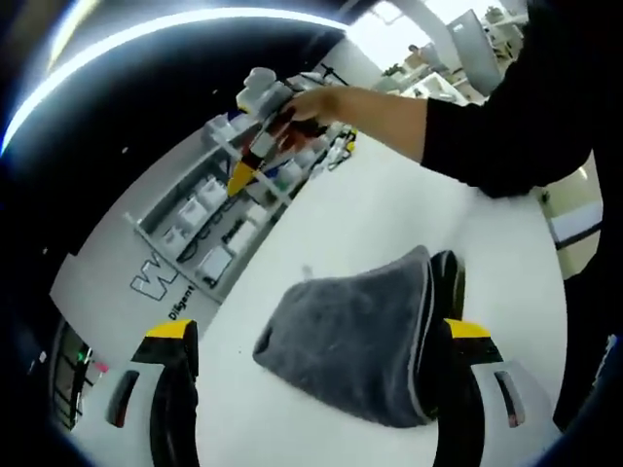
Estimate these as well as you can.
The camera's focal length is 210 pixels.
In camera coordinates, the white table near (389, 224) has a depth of 0.36m.
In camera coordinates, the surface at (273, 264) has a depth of 0.74m.
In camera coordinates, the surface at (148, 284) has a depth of 1.88m.
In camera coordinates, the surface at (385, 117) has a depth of 0.23m.
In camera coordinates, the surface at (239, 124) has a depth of 2.64m.
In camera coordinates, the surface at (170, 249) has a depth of 1.83m.
